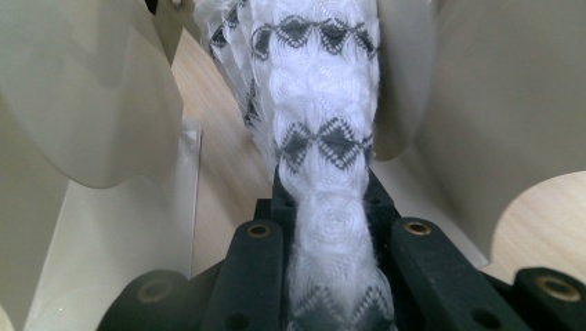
As far as I can tell, the surface at (184, 153) is 0.212 m from the camera.
Between the surface at (203, 239) and the surface at (489, 153), the one lying at greater depth is the surface at (203, 239).
Going straight from the surface at (433, 259) to the surface at (489, 153) covers 0.126 m.
The range from the camera to the surface at (534, 144) is 0.136 m.
The depth of the surface at (491, 199) is 0.174 m.
